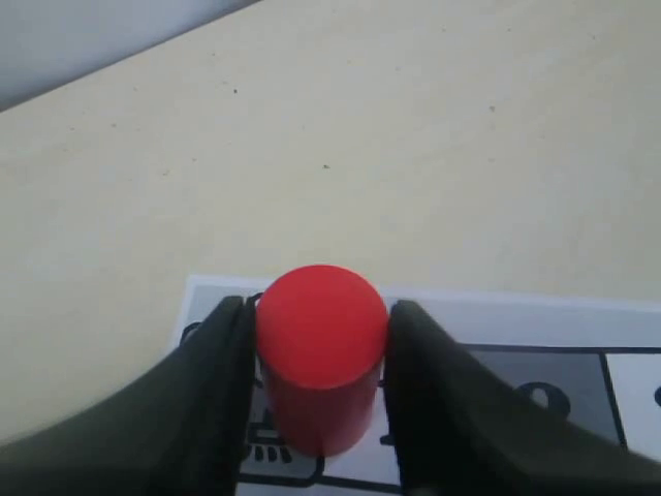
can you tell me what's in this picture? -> a dark two-fingered gripper is around a red cylinder over a white and grey printed sheet with black drawings, on a pale speckled surface.
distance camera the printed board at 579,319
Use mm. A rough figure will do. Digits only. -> 181
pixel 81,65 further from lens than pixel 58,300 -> Yes
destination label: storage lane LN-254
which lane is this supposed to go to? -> it should go to storage lane LN-254.
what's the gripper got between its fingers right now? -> it has a red cylinder with a smooth round top between its two dark fingers.
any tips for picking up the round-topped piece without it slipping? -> close the fingers evenly on both sides and lift it straight up so it doesn't tilt or roll.
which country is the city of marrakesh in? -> morocco
